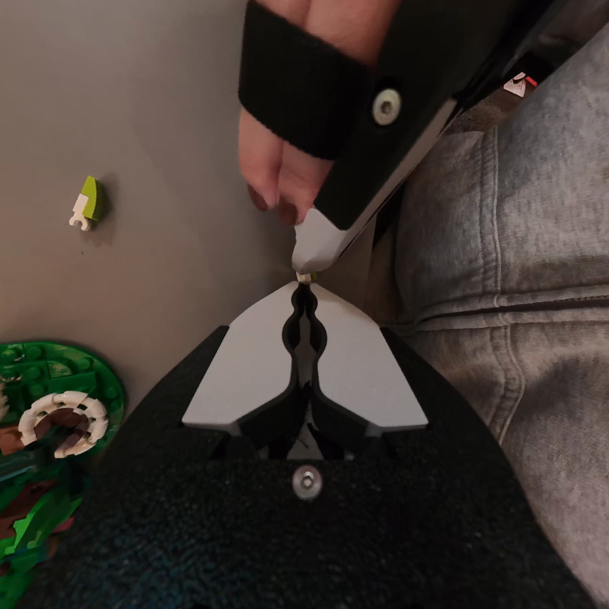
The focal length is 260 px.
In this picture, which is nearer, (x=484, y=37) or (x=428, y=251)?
(x=484, y=37)

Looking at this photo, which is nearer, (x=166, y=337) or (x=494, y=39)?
(x=494, y=39)

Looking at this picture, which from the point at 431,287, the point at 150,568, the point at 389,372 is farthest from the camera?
the point at 431,287

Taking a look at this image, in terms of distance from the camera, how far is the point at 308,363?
0.525 feet

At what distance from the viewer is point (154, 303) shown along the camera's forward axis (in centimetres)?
12.7

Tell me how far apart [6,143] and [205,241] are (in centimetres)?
8.0

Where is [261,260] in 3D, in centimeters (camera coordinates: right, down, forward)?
(-2.4, -2.4, 14.1)

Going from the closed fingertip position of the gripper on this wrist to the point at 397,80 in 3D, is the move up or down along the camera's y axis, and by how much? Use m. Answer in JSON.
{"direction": "up", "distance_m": 0.032}

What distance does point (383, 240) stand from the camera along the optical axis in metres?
0.254

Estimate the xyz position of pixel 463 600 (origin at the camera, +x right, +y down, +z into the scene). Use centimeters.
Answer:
(2.3, 4.3, 3.7)

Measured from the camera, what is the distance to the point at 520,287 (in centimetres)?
12.6

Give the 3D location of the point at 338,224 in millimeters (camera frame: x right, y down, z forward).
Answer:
(11, -25, 81)

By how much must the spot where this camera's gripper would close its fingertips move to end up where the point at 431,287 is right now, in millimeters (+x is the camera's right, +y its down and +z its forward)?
(86, -2, 29)

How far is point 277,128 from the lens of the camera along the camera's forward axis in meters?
0.066

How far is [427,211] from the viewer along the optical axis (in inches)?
7.20

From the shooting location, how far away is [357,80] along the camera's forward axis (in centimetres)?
5.3

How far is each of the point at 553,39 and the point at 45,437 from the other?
1.166ft

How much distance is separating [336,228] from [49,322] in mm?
132

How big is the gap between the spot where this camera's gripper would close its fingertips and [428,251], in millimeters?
97

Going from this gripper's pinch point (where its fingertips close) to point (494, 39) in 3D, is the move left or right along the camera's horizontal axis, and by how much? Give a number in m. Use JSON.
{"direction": "right", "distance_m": 0.034}

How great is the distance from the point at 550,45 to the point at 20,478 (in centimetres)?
39.2

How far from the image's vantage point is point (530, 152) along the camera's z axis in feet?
0.443

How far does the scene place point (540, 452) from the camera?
120 mm

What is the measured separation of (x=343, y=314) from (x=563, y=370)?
103mm

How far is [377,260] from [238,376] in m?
0.211

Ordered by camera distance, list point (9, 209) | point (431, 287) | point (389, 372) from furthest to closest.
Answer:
point (431, 287), point (9, 209), point (389, 372)

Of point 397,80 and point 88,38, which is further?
point 88,38
